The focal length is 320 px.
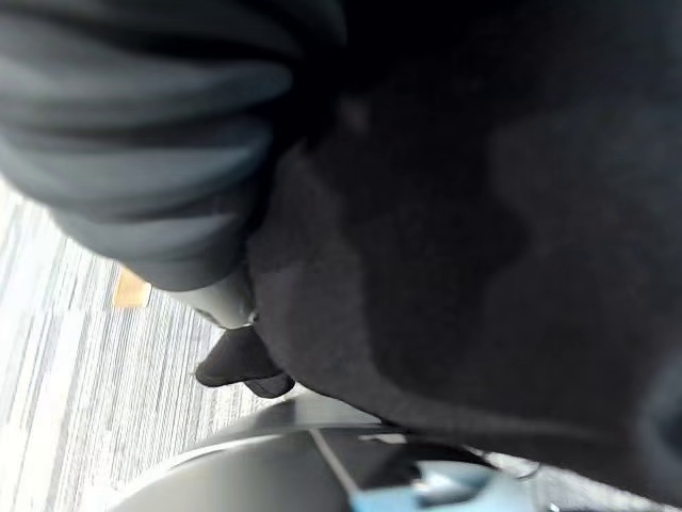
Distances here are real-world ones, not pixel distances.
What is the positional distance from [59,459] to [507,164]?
3.235ft

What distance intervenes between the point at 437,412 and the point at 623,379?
0.039 m

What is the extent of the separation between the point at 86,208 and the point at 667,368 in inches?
4.40

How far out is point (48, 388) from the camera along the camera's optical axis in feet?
2.481

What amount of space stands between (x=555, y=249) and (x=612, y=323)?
0.73 inches

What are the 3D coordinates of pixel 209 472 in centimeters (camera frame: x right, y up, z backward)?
(-3.7, -6.0, -9.6)

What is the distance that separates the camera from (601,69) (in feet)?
0.194

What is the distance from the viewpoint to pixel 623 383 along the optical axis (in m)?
0.065

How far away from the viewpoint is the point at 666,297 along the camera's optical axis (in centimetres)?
6.0

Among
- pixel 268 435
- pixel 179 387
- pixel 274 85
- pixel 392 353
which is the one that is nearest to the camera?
pixel 274 85

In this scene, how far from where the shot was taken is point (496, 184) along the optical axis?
0.241ft

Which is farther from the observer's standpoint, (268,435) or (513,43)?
(268,435)

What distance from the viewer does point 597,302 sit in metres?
0.067

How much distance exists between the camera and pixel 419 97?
65 millimetres

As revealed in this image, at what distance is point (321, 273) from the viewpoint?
0.079 m

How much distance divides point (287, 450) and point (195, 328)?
688 millimetres

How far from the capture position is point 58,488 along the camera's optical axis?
2.189ft

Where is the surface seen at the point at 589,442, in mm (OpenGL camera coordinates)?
(49, -33, -61)

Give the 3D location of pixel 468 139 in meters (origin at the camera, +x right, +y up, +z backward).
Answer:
(0.030, 0.029, -0.072)

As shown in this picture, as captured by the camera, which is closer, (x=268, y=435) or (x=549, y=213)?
(x=549, y=213)

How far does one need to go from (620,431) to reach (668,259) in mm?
34

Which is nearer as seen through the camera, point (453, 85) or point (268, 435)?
point (453, 85)

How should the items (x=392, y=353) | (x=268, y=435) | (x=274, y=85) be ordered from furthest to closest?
1. (x=268, y=435)
2. (x=392, y=353)
3. (x=274, y=85)
